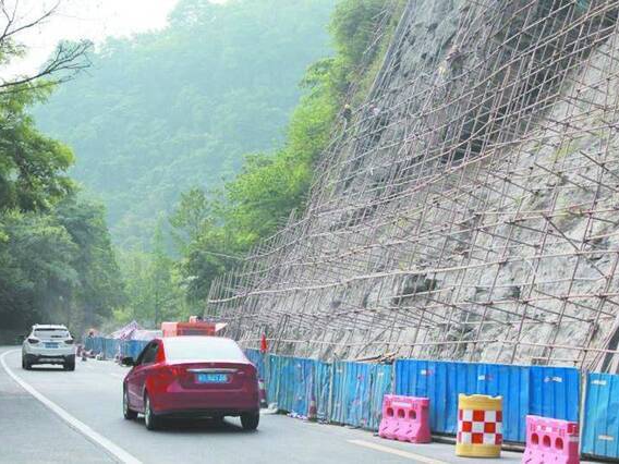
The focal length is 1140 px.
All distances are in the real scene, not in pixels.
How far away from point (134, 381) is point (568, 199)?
1492 centimetres

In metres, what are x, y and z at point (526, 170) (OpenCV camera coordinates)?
(6.19, -1.75, 32.30)

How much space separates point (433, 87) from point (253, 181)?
29.9m

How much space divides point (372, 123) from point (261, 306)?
9428 mm

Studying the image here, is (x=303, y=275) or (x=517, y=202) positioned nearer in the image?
(x=517, y=202)

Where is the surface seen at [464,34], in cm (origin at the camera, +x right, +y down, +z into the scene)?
(596, -759, 4355)

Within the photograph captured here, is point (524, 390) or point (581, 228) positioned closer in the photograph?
point (524, 390)

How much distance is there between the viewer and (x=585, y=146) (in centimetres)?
3131

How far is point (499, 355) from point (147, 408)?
1137cm

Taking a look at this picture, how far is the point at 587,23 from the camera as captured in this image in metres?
37.8

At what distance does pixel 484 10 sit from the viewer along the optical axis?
4208 cm

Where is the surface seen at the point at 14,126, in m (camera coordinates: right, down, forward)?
(-7.60, -2.71, 29.28)

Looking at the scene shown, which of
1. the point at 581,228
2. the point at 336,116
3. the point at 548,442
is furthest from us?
the point at 336,116

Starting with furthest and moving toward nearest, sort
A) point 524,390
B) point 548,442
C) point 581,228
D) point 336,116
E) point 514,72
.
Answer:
1. point 336,116
2. point 514,72
3. point 581,228
4. point 524,390
5. point 548,442

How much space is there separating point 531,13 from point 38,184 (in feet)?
60.6

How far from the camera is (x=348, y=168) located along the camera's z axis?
2005 inches

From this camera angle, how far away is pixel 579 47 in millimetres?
37639

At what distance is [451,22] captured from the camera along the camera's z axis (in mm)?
46458

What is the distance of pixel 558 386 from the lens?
1569cm

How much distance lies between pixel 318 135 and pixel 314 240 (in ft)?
68.9

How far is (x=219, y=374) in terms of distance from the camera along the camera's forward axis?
17300mm

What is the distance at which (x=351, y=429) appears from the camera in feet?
63.9

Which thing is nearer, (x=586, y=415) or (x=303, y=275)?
(x=586, y=415)
